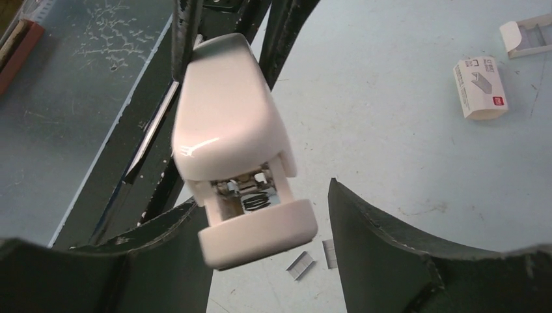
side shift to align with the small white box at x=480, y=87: 17.9 centimetres to the right.
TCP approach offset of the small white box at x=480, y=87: 11.9 centimetres.
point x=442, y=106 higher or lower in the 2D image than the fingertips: Higher.
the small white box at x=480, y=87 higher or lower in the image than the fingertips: Higher.
